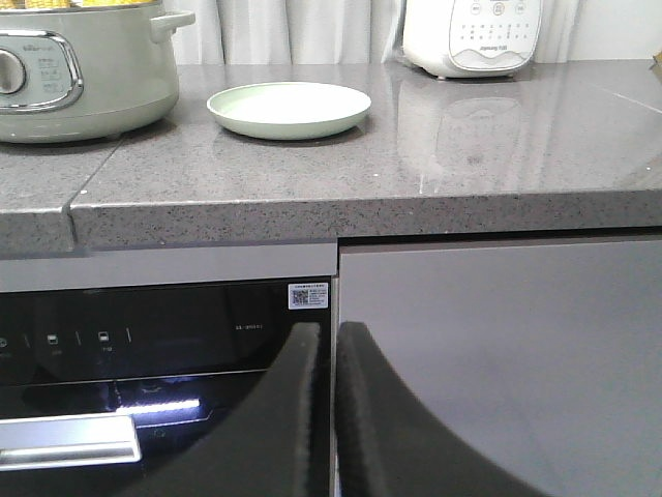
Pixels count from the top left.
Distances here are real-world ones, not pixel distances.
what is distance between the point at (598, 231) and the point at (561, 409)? 23.8 centimeters.
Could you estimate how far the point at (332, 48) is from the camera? 101.0 centimeters.
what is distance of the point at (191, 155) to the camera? 53.5 centimeters.
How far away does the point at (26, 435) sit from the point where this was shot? 55.5 centimeters.
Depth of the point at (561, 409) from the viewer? 61.5 centimeters.
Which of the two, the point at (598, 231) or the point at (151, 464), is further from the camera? The point at (151, 464).
